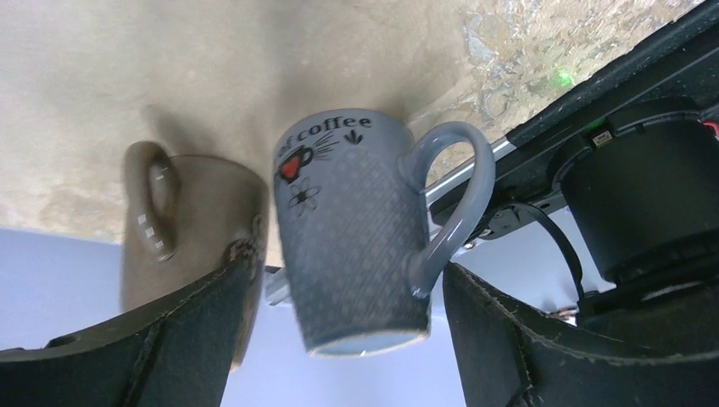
Which side of the tan mug at [191, 230] do I put my fingers on to slide it farther from the gripper, left or right, in the camera view? right
To set a cup down right next to the tan mug at [191, 230], which side of the image should it go on, left or right? left
